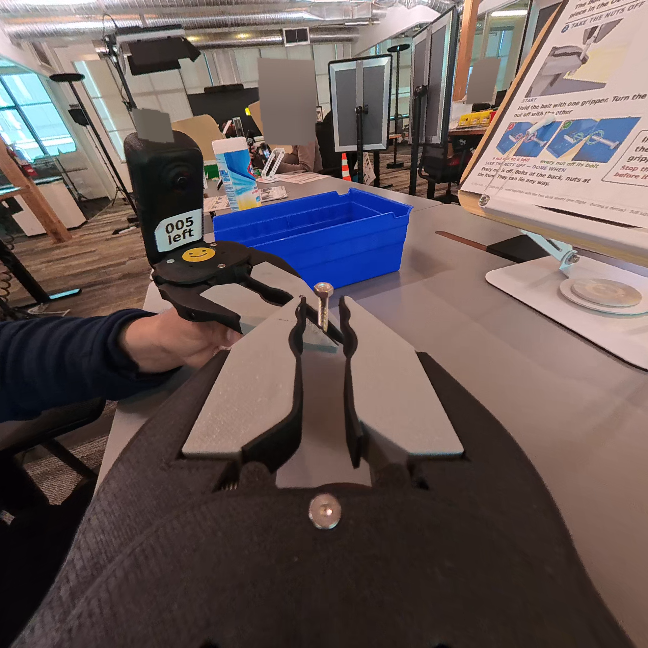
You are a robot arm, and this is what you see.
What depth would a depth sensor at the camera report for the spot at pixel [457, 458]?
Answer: around 6.3 centimetres
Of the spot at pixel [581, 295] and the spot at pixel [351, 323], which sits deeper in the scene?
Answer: the spot at pixel [581, 295]
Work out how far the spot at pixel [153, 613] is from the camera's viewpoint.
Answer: around 3.8 centimetres
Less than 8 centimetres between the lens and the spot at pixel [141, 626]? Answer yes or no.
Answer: yes
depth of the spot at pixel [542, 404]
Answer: around 23.3 centimetres
